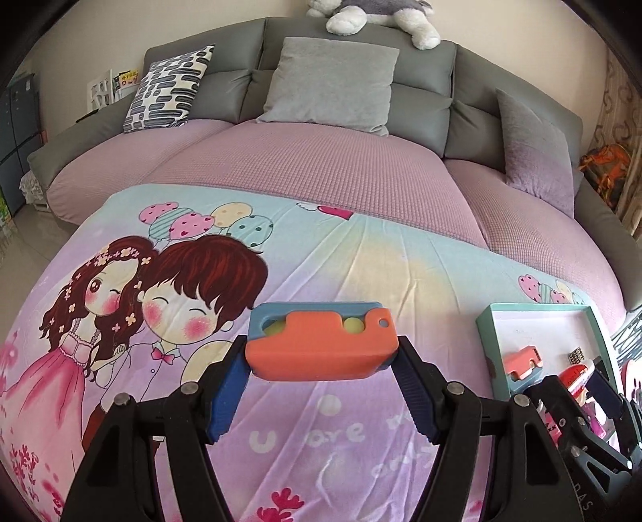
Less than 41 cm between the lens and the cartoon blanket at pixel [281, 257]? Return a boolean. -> True
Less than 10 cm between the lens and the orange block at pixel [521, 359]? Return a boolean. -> False
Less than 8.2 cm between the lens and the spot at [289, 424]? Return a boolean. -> False
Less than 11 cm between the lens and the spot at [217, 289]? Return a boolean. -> False
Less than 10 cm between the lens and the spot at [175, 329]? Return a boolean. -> False
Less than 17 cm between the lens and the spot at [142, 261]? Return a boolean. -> False
